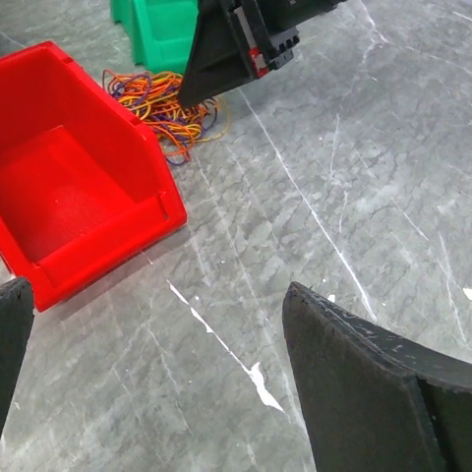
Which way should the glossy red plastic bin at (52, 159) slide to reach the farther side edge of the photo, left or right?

Right.

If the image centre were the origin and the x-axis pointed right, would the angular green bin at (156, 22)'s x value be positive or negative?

Negative.

